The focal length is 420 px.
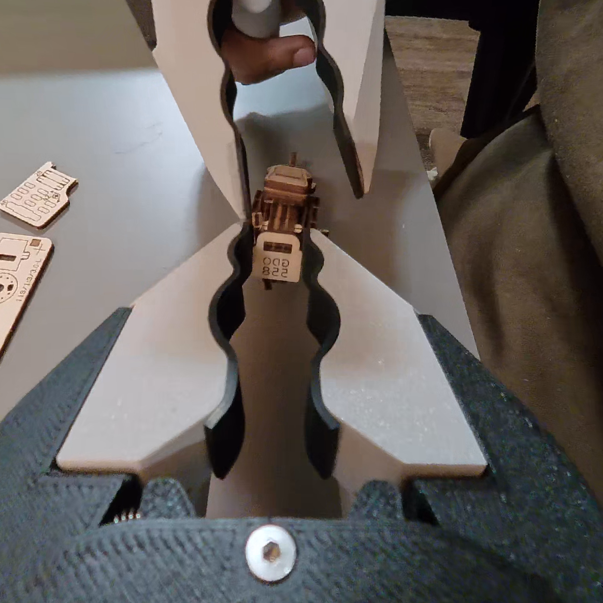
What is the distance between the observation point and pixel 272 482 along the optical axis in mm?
161

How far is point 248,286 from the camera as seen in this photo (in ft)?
0.652

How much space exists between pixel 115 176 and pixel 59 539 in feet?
0.678

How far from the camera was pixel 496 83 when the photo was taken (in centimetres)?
38.1

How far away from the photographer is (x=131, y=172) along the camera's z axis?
0.732ft

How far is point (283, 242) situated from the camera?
135 mm

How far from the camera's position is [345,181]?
0.239m

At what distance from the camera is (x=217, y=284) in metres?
0.101

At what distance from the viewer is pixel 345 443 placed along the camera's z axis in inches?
2.84

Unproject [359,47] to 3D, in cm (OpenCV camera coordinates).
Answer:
(1.8, -8.4, 13.1)

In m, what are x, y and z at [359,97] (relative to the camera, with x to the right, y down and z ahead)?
(0.018, -0.067, 0.132)

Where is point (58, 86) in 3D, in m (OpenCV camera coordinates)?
(-0.158, -0.140, 0.249)

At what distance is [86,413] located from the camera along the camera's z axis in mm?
71
